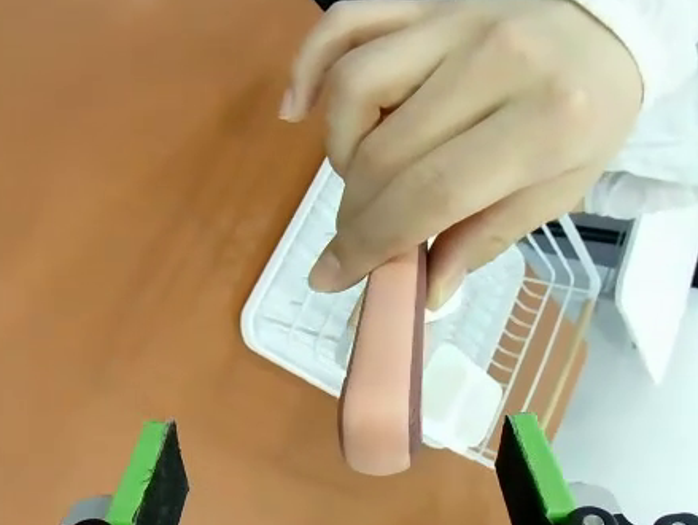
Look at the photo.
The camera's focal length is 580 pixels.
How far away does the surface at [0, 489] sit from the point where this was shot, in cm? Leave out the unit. 38.7
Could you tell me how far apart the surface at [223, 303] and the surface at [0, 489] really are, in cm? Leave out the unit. 26.4
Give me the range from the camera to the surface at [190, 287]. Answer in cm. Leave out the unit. 50.0
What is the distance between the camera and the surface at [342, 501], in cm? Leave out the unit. 67.4
